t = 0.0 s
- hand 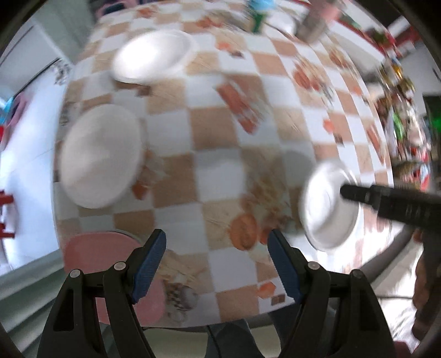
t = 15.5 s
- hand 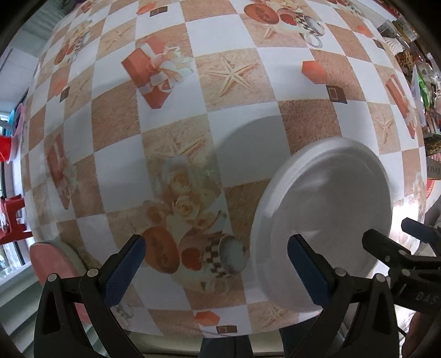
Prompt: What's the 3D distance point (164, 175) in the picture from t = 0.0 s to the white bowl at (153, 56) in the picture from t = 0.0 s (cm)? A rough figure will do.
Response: 22 cm

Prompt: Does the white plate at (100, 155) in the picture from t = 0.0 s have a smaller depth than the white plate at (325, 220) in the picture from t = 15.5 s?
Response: No

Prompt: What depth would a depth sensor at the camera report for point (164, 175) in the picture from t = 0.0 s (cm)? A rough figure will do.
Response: 21 cm

